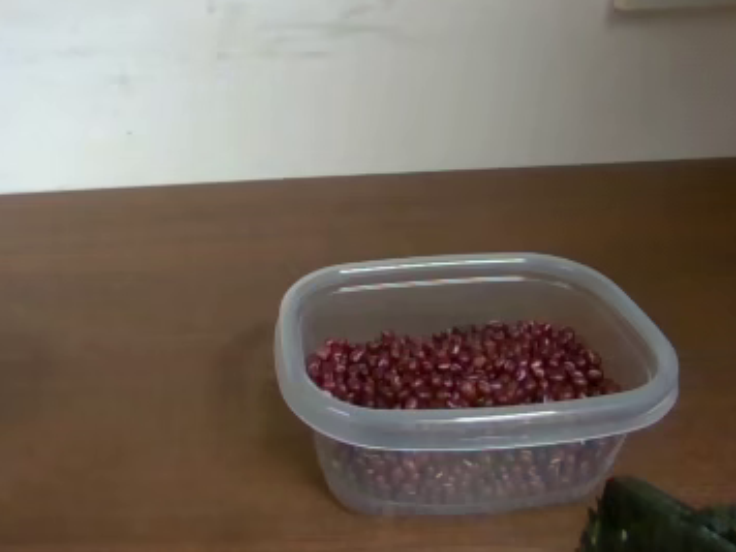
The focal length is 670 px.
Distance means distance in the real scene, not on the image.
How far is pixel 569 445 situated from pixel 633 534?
195mm

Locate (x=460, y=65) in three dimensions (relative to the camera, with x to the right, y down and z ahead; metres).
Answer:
(0.078, -0.184, 0.594)

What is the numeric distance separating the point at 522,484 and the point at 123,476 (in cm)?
18.1

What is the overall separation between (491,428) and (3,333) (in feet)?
1.021

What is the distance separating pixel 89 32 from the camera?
521mm

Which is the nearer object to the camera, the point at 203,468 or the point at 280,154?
the point at 203,468

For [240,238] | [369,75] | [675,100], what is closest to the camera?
[240,238]

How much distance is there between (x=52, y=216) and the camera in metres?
0.541

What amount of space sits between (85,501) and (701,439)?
299 mm

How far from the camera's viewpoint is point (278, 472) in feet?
1.048

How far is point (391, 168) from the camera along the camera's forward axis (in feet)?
2.077

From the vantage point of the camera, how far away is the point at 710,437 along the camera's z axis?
0.358 metres

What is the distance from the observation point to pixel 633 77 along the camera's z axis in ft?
2.066

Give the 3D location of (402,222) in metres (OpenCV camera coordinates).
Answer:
(0.025, -0.044, 0.549)

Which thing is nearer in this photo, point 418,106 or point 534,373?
point 534,373

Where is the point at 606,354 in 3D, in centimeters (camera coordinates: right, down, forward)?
(10.8, 3.6, 32.8)

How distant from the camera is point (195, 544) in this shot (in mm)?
282

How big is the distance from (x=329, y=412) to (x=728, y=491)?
197 millimetres

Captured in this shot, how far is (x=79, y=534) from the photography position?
28.1 centimetres

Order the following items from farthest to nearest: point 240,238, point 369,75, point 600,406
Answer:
point 369,75 > point 240,238 > point 600,406

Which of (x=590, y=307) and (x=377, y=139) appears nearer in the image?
(x=590, y=307)

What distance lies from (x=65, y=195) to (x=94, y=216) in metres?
0.056

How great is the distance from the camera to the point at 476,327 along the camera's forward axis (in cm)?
35.1
